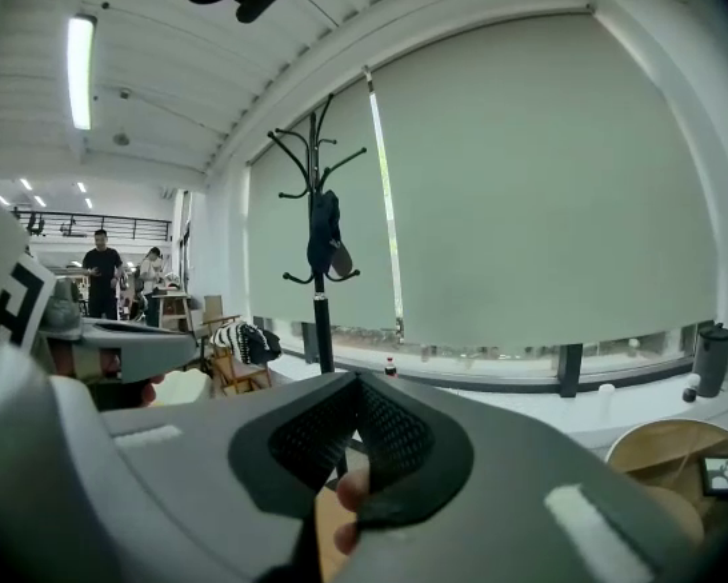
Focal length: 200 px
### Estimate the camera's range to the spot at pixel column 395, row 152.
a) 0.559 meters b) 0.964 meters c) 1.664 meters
b)

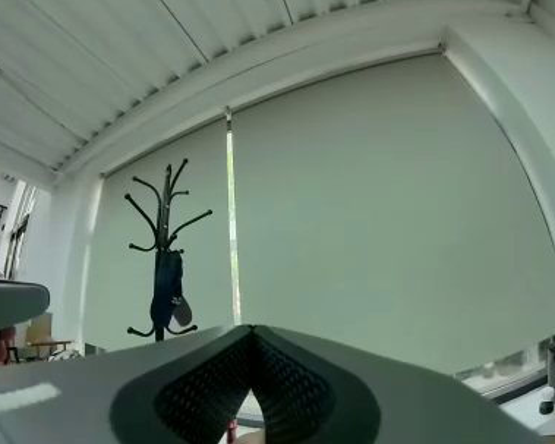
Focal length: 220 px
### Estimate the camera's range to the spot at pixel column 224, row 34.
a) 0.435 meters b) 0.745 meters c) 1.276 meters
c)

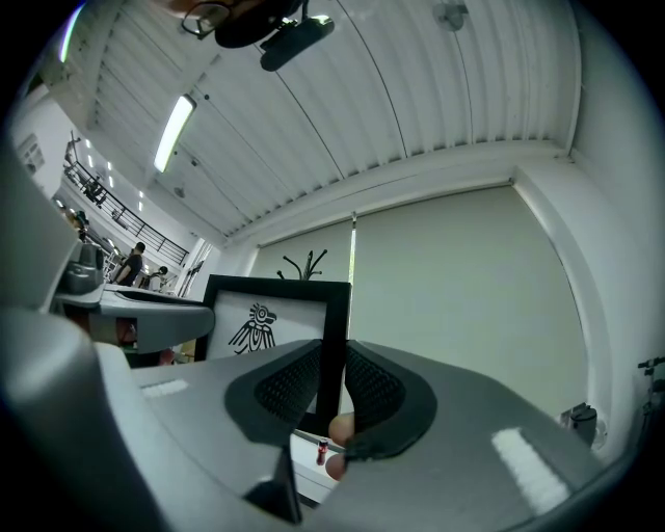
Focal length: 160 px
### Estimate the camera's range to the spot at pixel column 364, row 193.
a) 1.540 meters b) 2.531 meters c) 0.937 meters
a)

